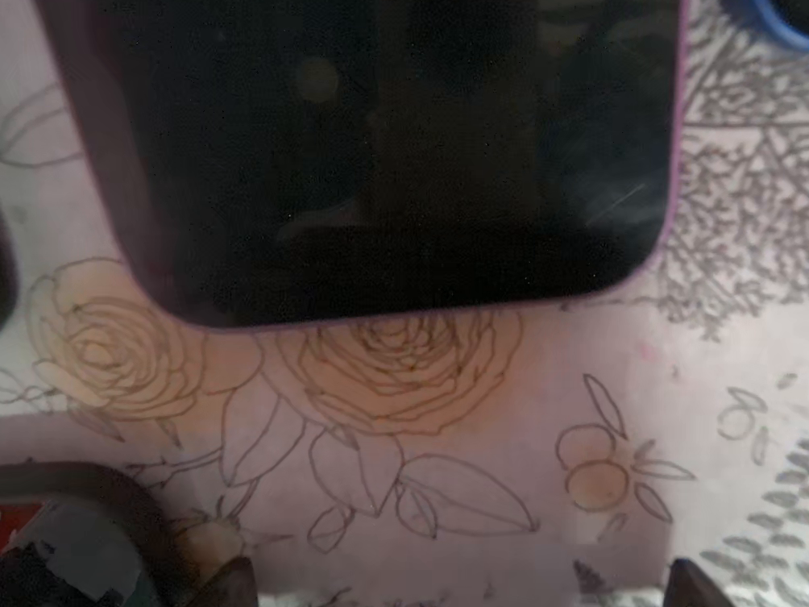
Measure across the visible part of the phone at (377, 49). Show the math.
Actual size ≈ 6.9 cm
Edge pixels: (55, 49), (677, 49)
Size in the image = 677 − 55 = 622 px
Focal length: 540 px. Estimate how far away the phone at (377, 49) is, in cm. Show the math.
Depth = focal length × actual size ÷ size in the image = 540 × 6.9 ÷ 622 = 6.0 cm
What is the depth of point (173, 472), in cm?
9.1
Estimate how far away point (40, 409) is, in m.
0.086
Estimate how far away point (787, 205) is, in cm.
7.5
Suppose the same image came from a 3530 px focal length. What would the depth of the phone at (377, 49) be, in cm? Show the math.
Depth = focal length × actual size ÷ size in the image = 3530 × 6.9 ÷ 622 = 39.2 cm
